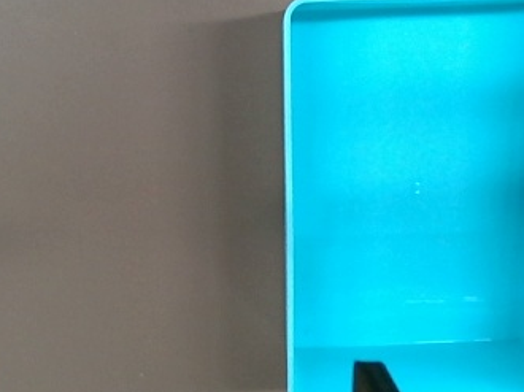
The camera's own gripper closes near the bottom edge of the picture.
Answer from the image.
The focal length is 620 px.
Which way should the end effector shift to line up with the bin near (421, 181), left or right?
Right
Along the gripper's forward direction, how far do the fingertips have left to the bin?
35.2 cm
